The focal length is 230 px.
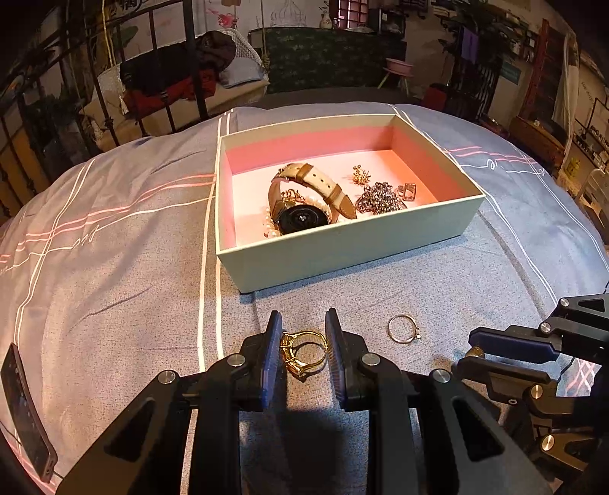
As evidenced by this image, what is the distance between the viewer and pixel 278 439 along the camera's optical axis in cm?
9.7

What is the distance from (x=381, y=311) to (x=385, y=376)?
7.7 centimetres

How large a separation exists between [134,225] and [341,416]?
251 mm

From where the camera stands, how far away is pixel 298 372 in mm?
119

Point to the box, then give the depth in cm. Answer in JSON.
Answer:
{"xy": [343, 251], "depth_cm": 14.6}

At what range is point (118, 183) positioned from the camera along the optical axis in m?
0.25

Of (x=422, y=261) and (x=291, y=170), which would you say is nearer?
(x=291, y=170)

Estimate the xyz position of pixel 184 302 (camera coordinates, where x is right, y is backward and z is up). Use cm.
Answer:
(-8.7, -15.1, -3.4)

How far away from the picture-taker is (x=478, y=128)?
365 millimetres

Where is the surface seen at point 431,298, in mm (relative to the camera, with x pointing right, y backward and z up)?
(89, -145, -29)

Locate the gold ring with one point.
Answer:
(303,348)

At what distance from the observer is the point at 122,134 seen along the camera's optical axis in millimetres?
824

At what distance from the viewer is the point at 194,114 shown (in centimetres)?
99.1

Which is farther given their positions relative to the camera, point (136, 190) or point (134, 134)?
point (134, 134)

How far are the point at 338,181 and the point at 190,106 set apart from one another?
1223mm

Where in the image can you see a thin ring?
(402,329)

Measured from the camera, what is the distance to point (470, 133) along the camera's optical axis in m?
0.34

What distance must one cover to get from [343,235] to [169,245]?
0.15 metres

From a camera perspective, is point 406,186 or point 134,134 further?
point 134,134

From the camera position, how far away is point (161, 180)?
0.25 m
